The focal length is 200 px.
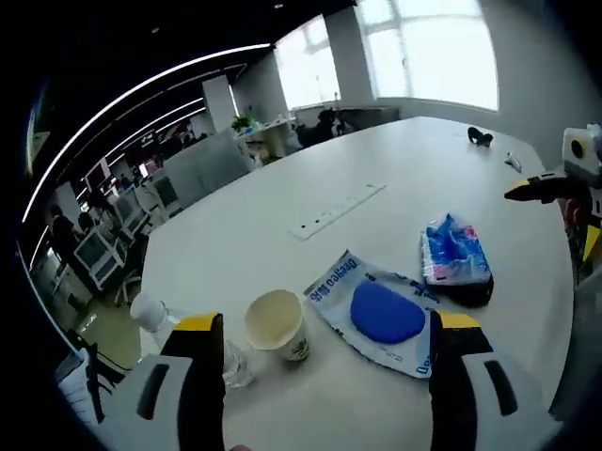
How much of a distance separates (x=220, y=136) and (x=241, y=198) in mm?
605

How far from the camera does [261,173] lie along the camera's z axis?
81.6cm

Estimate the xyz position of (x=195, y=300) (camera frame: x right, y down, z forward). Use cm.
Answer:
(-25.0, 13.7, 32.3)

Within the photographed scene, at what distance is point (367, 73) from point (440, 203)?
267.6cm

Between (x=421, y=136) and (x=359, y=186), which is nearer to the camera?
(x=359, y=186)

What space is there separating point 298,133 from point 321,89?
1365mm

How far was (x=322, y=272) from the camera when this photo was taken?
1.080 feet

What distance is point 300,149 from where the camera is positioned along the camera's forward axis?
2493mm

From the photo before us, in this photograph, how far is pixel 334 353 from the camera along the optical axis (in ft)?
0.712

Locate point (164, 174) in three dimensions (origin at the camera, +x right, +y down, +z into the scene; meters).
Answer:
(-1.329, -0.485, 1.253)

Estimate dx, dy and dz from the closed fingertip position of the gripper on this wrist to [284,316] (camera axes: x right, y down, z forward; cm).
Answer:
(-4.1, 5.3, 10.0)

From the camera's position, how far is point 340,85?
98.21 inches

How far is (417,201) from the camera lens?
0.435 meters

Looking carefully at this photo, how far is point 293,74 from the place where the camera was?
3.061m

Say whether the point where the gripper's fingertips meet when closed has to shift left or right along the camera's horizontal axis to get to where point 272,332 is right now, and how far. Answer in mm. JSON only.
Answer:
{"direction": "left", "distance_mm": 58}

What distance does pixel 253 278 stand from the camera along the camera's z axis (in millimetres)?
345

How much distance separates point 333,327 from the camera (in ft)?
0.786

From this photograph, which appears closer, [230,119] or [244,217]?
[244,217]

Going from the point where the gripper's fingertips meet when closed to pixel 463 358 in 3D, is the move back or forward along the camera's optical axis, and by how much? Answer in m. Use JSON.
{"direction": "back", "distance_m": 0.071}

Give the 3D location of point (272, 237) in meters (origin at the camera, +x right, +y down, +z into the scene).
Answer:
(-0.107, 0.013, 0.433)

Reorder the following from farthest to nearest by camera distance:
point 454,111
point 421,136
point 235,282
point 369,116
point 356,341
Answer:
1. point 369,116
2. point 454,111
3. point 421,136
4. point 235,282
5. point 356,341

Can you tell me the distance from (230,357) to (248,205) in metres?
0.493

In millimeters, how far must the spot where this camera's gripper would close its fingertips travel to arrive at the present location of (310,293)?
164

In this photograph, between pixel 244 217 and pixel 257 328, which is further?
pixel 244 217

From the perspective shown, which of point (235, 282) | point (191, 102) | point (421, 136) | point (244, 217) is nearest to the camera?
point (235, 282)

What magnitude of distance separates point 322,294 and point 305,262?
0.291 ft

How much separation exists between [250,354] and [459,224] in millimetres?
399
